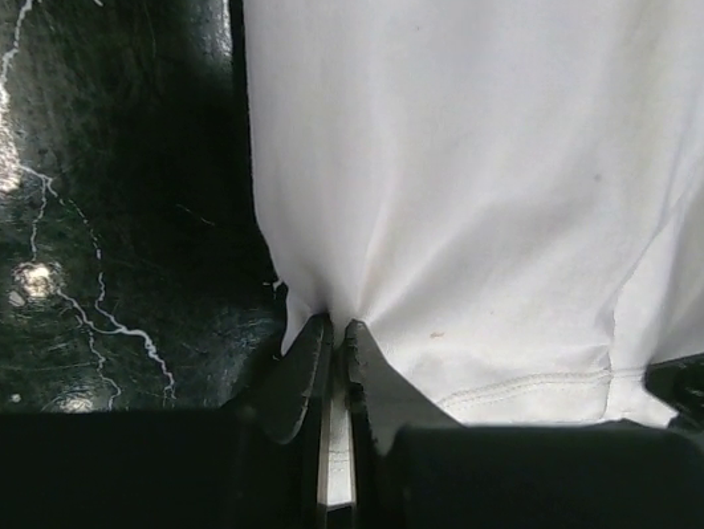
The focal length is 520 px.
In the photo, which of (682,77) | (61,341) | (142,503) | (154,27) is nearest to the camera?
(142,503)

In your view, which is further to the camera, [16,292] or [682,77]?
[682,77]

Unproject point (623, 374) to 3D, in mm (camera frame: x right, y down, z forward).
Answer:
(106, 43, 200)

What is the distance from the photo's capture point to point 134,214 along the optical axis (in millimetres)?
120

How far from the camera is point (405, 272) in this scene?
0.493ft

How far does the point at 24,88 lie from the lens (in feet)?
0.33

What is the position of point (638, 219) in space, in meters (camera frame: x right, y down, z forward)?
(0.095, -0.015, 0.172)

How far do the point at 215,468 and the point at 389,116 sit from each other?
0.10 metres

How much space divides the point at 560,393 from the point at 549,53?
12.1 centimetres

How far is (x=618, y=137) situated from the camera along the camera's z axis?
0.511ft

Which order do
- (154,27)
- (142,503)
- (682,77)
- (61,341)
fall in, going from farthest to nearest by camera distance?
(682,77) > (61,341) > (154,27) > (142,503)

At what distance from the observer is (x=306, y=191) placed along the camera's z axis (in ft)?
0.43

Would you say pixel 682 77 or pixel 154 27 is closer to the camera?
pixel 154 27

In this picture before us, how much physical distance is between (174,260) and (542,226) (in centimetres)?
10.9

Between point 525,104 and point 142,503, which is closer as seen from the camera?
point 142,503

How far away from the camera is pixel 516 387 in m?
0.18

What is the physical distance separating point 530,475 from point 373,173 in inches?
4.20

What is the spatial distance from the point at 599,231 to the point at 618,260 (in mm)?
16

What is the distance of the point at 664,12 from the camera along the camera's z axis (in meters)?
0.14

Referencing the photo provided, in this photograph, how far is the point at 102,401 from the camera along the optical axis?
14.0cm

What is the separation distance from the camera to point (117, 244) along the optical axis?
12.2cm

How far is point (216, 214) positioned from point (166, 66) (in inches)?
1.39

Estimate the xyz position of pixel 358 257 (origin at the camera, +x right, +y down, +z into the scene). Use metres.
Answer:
(0.002, -0.002, 0.142)
